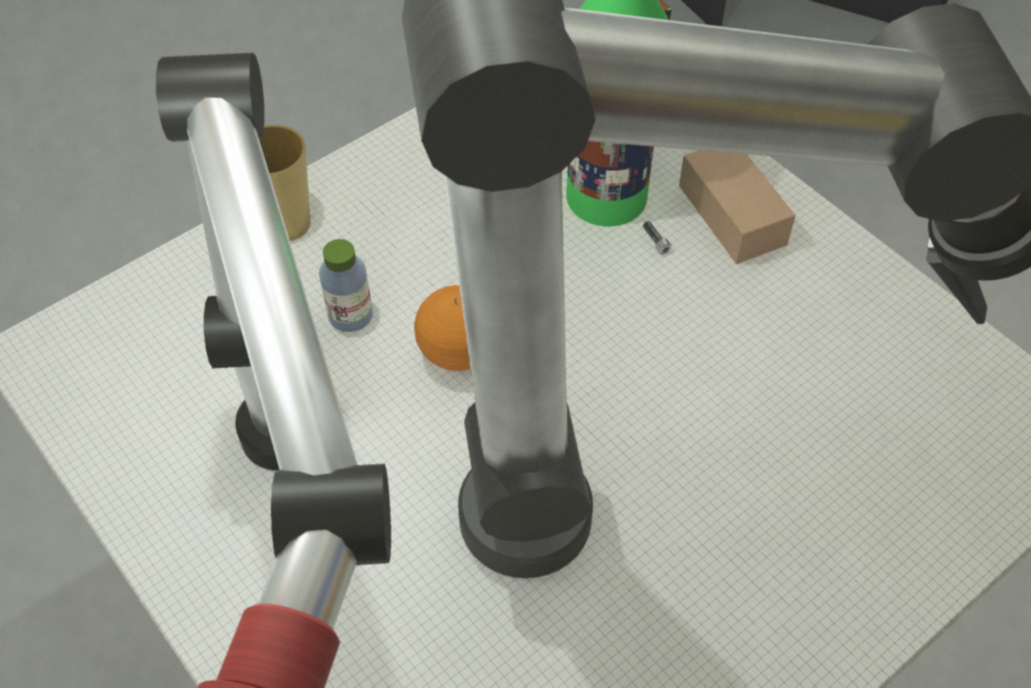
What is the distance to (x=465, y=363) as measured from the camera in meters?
1.117

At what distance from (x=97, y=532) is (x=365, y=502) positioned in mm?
458

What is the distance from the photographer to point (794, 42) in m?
0.670

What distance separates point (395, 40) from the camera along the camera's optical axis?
7.842ft

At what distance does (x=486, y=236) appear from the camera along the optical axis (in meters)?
0.700

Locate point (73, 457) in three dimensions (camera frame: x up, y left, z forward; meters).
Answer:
(-0.105, 0.408, 1.100)

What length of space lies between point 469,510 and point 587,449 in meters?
0.138

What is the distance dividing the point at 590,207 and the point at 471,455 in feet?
1.231

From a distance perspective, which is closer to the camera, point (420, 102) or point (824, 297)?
point (420, 102)

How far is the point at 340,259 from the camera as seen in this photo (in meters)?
1.112

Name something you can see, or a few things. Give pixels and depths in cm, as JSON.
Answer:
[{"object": "bottle", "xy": [345, 287], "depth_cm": 112.8}, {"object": "bolt", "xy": [657, 238], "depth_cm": 123.8}]

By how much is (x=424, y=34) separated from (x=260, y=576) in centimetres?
57.8

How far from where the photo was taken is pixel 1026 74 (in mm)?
2326

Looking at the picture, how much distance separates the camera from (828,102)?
666mm

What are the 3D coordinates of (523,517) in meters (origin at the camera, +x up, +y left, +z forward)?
(-0.139, -0.007, 0.953)

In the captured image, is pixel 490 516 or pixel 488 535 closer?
pixel 490 516

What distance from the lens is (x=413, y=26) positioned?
62.6 centimetres

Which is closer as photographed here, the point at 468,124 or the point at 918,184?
the point at 468,124
